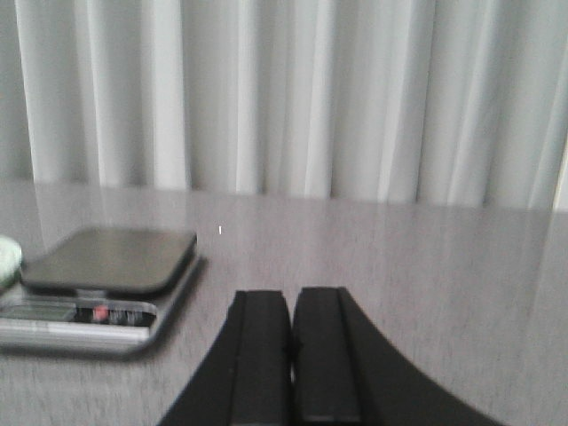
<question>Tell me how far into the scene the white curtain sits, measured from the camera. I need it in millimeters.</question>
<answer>Somewhere near 764 mm.</answer>
